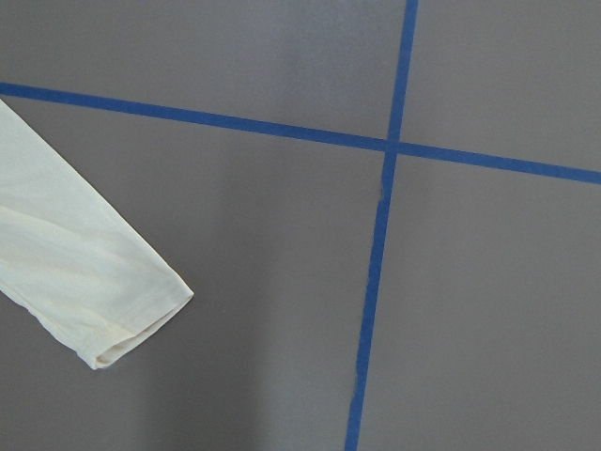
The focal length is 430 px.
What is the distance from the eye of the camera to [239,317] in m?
0.34

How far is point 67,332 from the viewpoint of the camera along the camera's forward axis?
0.34 m

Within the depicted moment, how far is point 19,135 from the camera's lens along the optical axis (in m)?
0.35

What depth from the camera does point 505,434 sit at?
0.34 m

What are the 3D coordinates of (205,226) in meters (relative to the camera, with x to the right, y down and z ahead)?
(-0.077, 0.002, 0.349)

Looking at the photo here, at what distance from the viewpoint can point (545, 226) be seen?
13.90 inches

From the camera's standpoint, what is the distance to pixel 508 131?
1.170 feet

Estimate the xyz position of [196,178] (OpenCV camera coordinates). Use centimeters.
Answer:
(-8.5, -3.6, 35.1)

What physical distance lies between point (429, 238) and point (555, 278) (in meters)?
0.11

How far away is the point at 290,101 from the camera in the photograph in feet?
1.16

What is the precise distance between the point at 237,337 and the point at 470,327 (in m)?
0.19

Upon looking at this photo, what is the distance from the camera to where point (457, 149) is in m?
0.35

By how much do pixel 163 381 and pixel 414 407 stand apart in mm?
199

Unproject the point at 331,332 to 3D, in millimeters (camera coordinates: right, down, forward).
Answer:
(24, 86, 346)

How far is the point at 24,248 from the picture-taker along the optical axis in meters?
0.34

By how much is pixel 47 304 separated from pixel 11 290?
3.1 cm

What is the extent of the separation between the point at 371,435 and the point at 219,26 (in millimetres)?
351

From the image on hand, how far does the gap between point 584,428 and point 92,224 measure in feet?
1.40
